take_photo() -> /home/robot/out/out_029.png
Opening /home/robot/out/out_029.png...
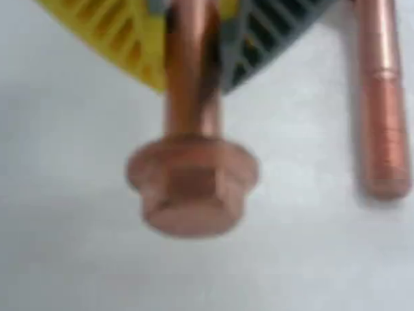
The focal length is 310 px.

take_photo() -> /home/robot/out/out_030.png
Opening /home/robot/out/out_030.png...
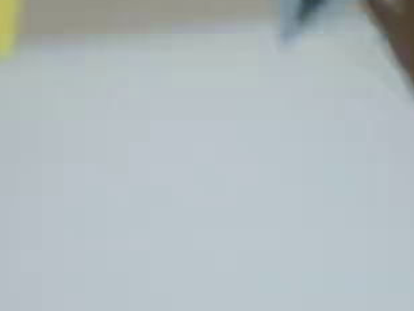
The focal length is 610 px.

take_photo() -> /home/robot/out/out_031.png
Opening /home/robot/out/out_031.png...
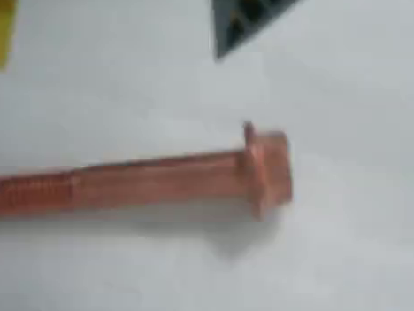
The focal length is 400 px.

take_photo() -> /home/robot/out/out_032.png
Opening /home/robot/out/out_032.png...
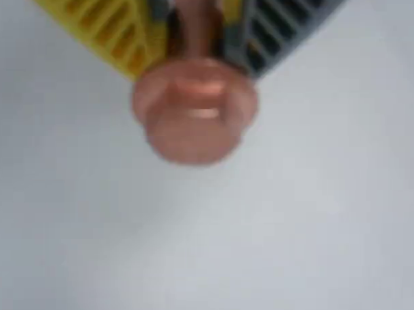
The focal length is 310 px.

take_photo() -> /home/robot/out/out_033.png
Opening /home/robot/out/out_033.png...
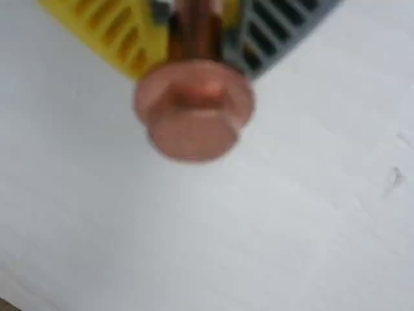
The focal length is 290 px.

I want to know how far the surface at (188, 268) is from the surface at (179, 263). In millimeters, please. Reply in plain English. The segment joining the surface at (188, 268) and the surface at (179, 263) has a length of 8mm.
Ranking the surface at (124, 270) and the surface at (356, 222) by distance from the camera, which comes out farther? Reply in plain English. Measured from the camera, the farther of the surface at (124, 270) and the surface at (356, 222) is the surface at (356, 222).
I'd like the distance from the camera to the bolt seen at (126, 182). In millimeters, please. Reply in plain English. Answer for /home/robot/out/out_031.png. The camera is separated from the bolt seen at (126, 182) by 189mm.
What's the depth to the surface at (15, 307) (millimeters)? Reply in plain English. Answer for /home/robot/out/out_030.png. From where the picture was taken, the surface at (15, 307) is about 483mm away.
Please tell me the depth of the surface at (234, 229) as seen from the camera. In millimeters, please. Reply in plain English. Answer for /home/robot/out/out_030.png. Along the camera's viewing axis, the surface at (234, 229) is 448mm out.
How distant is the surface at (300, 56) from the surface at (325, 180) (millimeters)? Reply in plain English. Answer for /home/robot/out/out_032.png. Between the surface at (325, 180) and the surface at (300, 56), the distance is 84mm.
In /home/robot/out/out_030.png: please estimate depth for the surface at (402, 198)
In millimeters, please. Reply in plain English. The picture puts the surface at (402, 198) at a depth of 424mm.
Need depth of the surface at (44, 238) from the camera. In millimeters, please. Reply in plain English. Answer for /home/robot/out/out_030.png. Looking through the camera, the surface at (44, 238) is about 476mm away.
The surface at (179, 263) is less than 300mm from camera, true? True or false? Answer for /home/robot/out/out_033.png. True.
